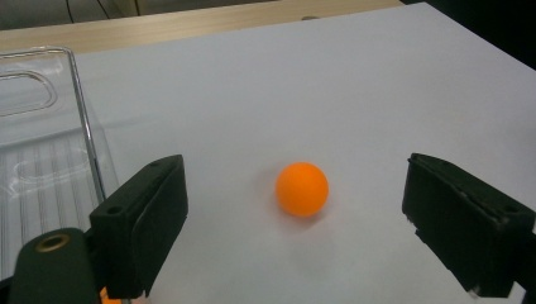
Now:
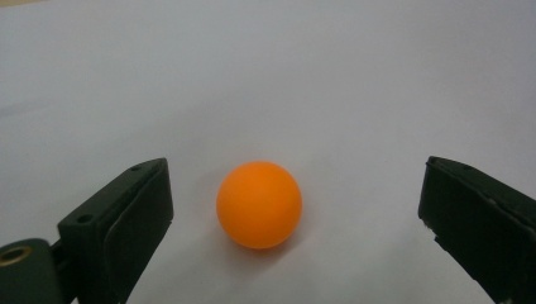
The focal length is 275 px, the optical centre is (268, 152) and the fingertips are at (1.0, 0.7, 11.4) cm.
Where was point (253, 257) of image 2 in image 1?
[295, 222]
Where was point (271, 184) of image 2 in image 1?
[310, 176]
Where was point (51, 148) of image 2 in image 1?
[157, 149]
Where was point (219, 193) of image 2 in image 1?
[276, 181]
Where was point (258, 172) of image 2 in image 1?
[301, 169]
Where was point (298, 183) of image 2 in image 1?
[326, 176]
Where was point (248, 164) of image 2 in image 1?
[294, 164]
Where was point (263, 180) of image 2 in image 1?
[305, 173]
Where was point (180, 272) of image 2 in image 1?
[249, 229]
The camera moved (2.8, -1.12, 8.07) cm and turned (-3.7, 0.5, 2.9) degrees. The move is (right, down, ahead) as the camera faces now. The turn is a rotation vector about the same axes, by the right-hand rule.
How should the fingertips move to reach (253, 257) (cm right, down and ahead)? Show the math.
Match in image 1: (295, 222)
Lens distortion: small
Without the rotation = (295, 222) rotated by (3.7, -0.5, -2.9) degrees = (295, 202)
Disparity in y = 202 - 257 = -55 px
Pixels from centre = 202 - 152 = 50 px
Depth = (focal length × move down - pixels from centre × move ahead) / disparity = (275 × (-1.12) - 50 × 8.07) / (-55) = (-308 - 403.5) / (-55) = -711.5 / (-55) = 12.9 cm
Right of the camera = (x - centre x) × depth / focal length = (253 - 268) × 12.9 / 275 = -0.7 cm
Down from the camera = (y - centre y) × depth / focal length = (257 - 152) × 12.9 / 275 = 4.9 cm
Offset = (right, down, depth) - fingertips = (-0.7, 4.9, 12.9) - (1.0, 0.7, 11.4) = (-1.7, 4.2, 1.5) cm
Would the fingertips close on that exact spot? no
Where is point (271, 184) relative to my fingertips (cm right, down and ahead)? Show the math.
Match in image 1: (310, 176)
Lens distortion: small
Without the rotation = (310, 176) rotated by (3.7, -0.5, -2.9) degrees = (308, 156)
Disparity in x = 308 - 271 = 37 px
Pixels from centre = 308 - 268 = 40 px
Depth = (focal length × move right - pixels from centre × move ahead) / disparity = (275 × 2.8 - 40 × 8.07) / 37 = (770 - 322.8) / 37 = 447.2 / 37 = 12.1 cm
Right of the camera = (x - centre x) × depth / focal length = (271 - 268) × 12.1 / 275 = 0.1 cm
Down from the camera = (y - centre y) × depth / focal length = (184 - 152) × 12.1 / 275 = 1.4 cm
Offset = (right, down, depth) - fingertips = (0.1, 1.4, 12.1) - (1.0, 0.7, 11.4) = (-0.9, 0.7, 0.7) cm
Would the fingertips close on that exact spot? maybe
